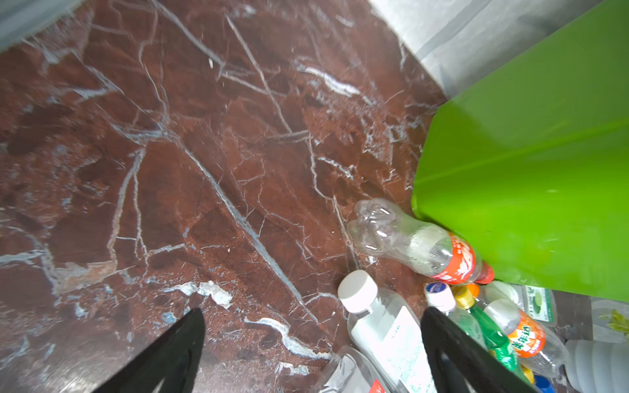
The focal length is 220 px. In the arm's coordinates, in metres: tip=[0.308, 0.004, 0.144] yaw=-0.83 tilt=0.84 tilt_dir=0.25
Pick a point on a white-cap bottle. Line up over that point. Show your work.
White-cap bottle: pixel (383, 324)
Going straight down, the gripper lands at: (244, 286)
Error right in the image ≈ 0.131 m
Error up in the image ≈ -0.038 m
Image right, in the arm's axes = (cos(yaw), sin(yaw)) = (cos(-0.83), sin(-0.83)) = (0.675, -0.738)
Image up, in the arm's axes = (-sin(yaw), cos(yaw)) = (0.738, 0.675)
Move = error right · image right + error up · image up = 0.131 · (0.675, -0.738) + (-0.038) · (0.738, 0.675) = (0.060, -0.122) m
Goal = tip + move = (0.308, 0.004) + (0.060, -0.122) = (0.368, -0.118) m
Distance to move = √(0.060² + (-0.122)²) = 0.136 m
Lined up before the move (within 0.02 m)? 0.136 ≥ 0.02, so no
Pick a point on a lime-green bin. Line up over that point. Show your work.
Lime-green bin: pixel (523, 177)
Going straight down, the gripper lands at: (244, 286)
Error right in the image ≈ 0.222 m
Error up in the image ≈ 0.091 m
Image right, in the arm's axes = (cos(yaw), sin(yaw)) = (cos(-0.83), sin(-0.83)) = (0.675, -0.738)
Image up, in the arm's axes = (-sin(yaw), cos(yaw)) = (0.738, 0.675)
Move = error right · image right + error up · image up = 0.222 · (0.675, -0.738) + 0.091 · (0.738, 0.675) = (0.217, -0.102) m
Goal = tip + move = (0.308, 0.004) + (0.217, -0.102) = (0.525, -0.098) m
Distance to move = √(0.217² + (-0.102)²) = 0.240 m
Lined up before the move (within 0.02 m)? 0.240 ≥ 0.02, so no
